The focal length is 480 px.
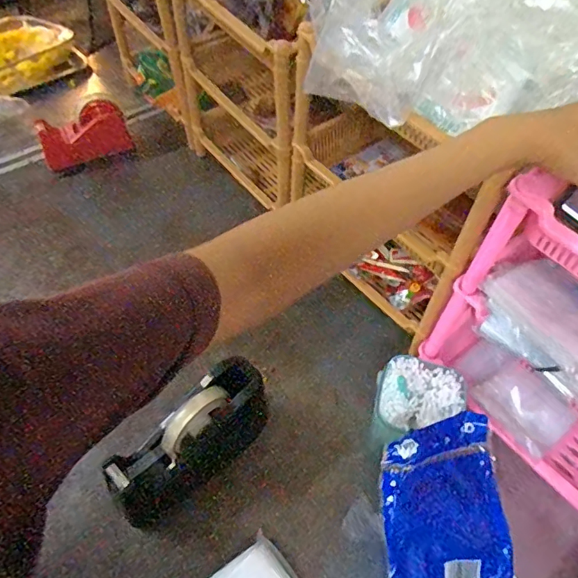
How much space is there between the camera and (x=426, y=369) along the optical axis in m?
0.567

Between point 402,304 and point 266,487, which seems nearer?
point 266,487

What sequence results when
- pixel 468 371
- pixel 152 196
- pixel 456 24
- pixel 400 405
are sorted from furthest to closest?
pixel 152 196 > pixel 468 371 > pixel 400 405 > pixel 456 24

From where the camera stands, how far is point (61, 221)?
969mm

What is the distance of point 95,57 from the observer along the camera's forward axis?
1169mm

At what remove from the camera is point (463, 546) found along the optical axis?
1.619 feet

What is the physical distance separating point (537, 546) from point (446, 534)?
160 mm

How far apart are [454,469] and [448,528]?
0.059m

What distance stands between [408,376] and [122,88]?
935mm

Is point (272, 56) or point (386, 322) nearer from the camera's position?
point (272, 56)

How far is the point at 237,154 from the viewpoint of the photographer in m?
0.927

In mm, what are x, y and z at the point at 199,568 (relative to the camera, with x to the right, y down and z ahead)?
(-101, 316, 541)

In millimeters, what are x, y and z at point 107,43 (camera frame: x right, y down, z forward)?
(-452, -611, 1190)

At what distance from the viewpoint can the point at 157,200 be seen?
98.7 cm

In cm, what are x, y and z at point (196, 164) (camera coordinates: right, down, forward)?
(-18.3, -24.7, 94.8)

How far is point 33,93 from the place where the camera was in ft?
3.485

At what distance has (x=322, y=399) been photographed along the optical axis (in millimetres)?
652

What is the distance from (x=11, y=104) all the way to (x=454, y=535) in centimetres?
105.8

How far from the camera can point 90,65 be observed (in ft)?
3.875

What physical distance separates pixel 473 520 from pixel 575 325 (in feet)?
0.752

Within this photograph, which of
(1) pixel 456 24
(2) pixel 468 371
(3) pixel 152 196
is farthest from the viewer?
(3) pixel 152 196

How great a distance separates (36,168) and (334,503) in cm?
81.0

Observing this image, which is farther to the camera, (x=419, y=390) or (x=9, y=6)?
(x=9, y=6)
